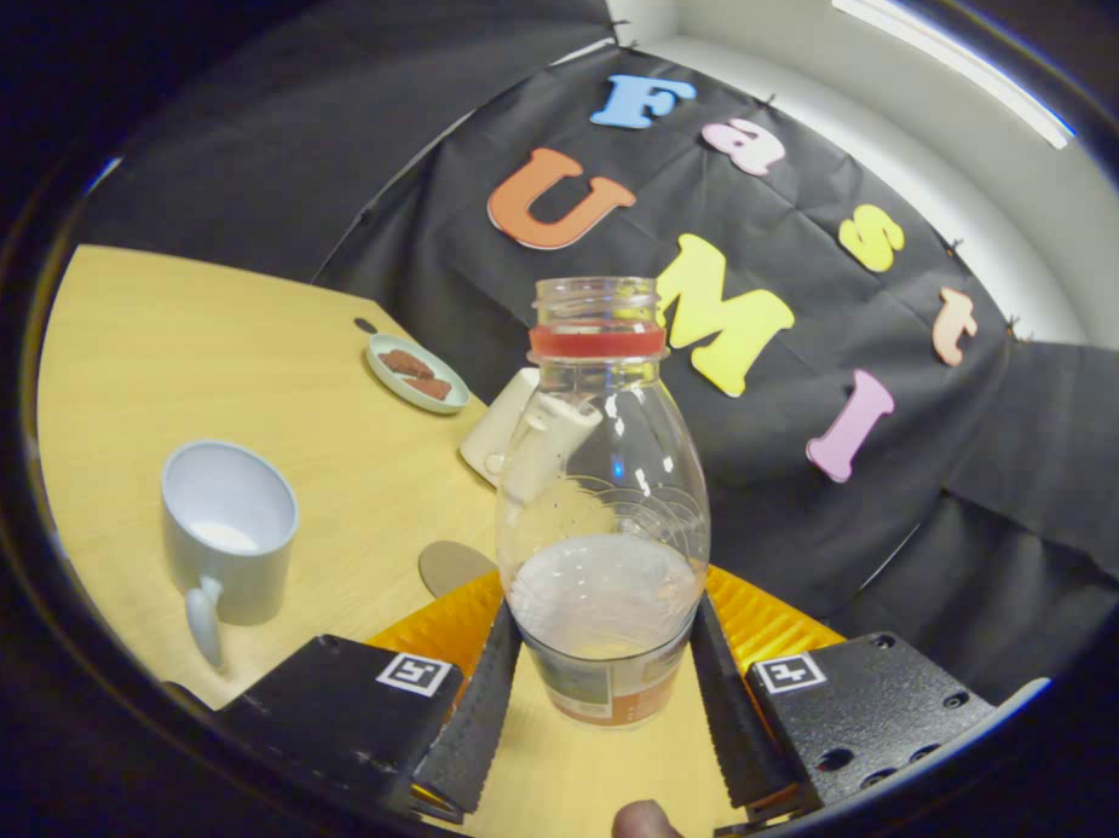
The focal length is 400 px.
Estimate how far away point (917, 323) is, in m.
0.830
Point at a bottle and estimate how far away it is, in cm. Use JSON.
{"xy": [599, 501], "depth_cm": 9.2}
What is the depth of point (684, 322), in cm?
84.4
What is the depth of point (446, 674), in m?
0.064
